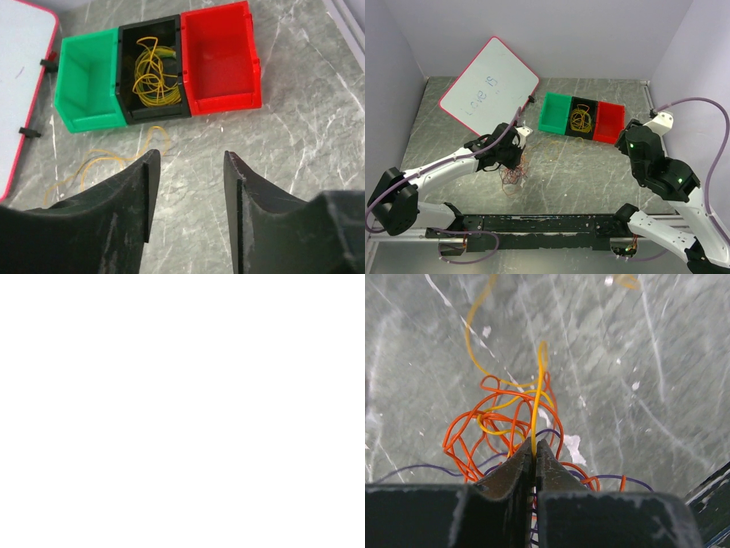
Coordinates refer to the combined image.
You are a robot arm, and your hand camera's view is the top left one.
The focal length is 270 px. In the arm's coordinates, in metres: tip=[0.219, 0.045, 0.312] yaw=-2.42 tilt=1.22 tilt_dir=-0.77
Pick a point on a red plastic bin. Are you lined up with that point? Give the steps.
Red plastic bin: pixel (225, 101)
Going straight down, the gripper lands at: (241, 198)
Offset right in the image ≈ -0.015 m
Offset up in the image ≈ 0.151 m
Image right, in the arm's axes = (cos(yaw), sin(yaw)) = (cos(-2.42), sin(-2.42)) = (-0.751, -0.661)
Image up, in the arm's axes = (-sin(yaw), cos(yaw)) = (0.661, -0.751)
Move = offset right × image right + offset up × image up = -0.015 × (-0.751, -0.661) + 0.151 × (0.661, -0.751) = (0.111, -0.103) m
New position = tip + move = (0.219, 0.045) + (0.111, -0.103) = (0.330, -0.058) m
Distance to move = √(0.111² + (-0.103)²) = 0.151 m
Lined up (within 0.02 m)? 0.151 ≥ 0.02, so no
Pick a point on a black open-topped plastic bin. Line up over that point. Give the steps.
Black open-topped plastic bin: pixel (148, 22)
Going straight down, the gripper lands at: (241, 198)
Offset right in the image ≈ -0.146 m
Offset up in the image ≈ 0.305 m
Image right, in the arm's axes = (cos(yaw), sin(yaw)) = (cos(-2.42), sin(-2.42)) = (-0.751, -0.661)
Image up, in the arm's axes = (-sin(yaw), cos(yaw)) = (0.661, -0.751)
Move = offset right × image right + offset up × image up = -0.146 × (-0.751, -0.661) + 0.305 × (0.661, -0.751) = (0.311, -0.133) m
New position = tip + move = (0.219, 0.045) + (0.311, -0.133) = (0.530, -0.088) m
Distance to move = √(0.311² + (-0.133)²) = 0.338 m
Lined up before moving (within 0.02 m)? 0.338 ≥ 0.02, so no
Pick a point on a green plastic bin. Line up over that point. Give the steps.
Green plastic bin: pixel (90, 117)
Going straight down, the gripper lands at: (241, 198)
Offset right in the image ≈ -0.263 m
Offset up in the image ≈ 0.143 m
Image right, in the arm's axes = (cos(yaw), sin(yaw)) = (cos(-2.42), sin(-2.42)) = (-0.751, -0.661)
Image up, in the arm's axes = (-sin(yaw), cos(yaw)) = (0.661, -0.751)
Move = offset right × image right + offset up × image up = -0.263 × (-0.751, -0.661) + 0.143 × (0.661, -0.751) = (0.292, 0.066) m
New position = tip + move = (0.219, 0.045) + (0.292, 0.066) = (0.511, 0.111) m
Distance to move = √(0.292² + 0.066²) = 0.299 m
Lined up before moving (within 0.02 m)? 0.299 ≥ 0.02, so no
